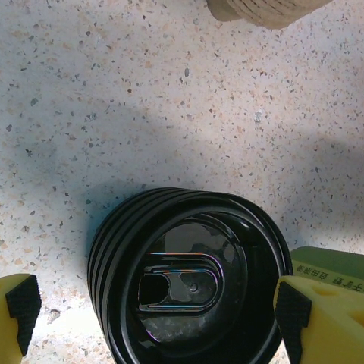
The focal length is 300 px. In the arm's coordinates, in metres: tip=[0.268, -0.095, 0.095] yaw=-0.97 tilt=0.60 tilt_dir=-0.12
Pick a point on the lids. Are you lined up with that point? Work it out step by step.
Lids: pixel (189, 281)
Going straight down, the gripper lands at: (128, 266)
Offset right in the image ≈ 0.033 m
Offset up in the image ≈ -0.013 m
Image right, in the arm's axes = (cos(yaw), sin(yaw)) = (cos(-0.97), sin(-0.97)) = (0.565, -0.825)
Image up, in the arm's axes = (-sin(yaw), cos(yaw)) = (0.825, 0.565)
Move = offset right × image right + offset up × image up = 0.033 × (0.565, -0.825) + (-0.013) × (0.825, 0.565) = (0.008, -0.035) m
Goal = tip + move = (0.268, -0.095) + (0.008, -0.035) = (0.276, -0.130) m
Length of the move = √(0.008² + (-0.035)²) = 0.036 m
Lined up (within 0.02 m)? 0.036 ≥ 0.02, so no
